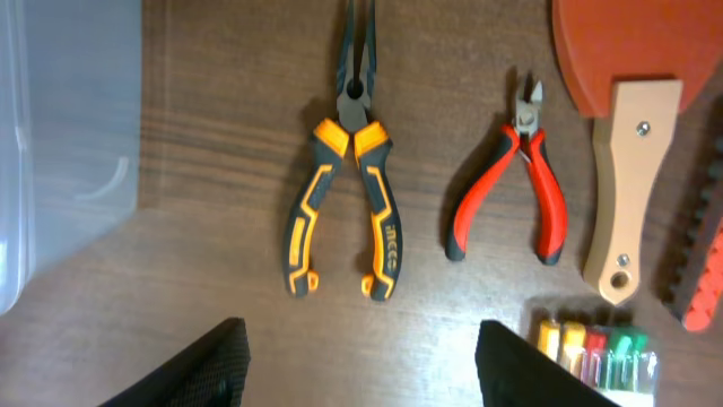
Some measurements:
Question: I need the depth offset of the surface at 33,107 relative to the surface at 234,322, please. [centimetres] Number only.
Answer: 3.1

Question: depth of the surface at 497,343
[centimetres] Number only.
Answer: 8.1

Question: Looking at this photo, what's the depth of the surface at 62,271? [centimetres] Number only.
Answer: 22.9

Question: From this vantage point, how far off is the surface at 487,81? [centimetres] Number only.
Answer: 20.6

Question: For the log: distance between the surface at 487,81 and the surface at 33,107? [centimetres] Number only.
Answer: 20.3

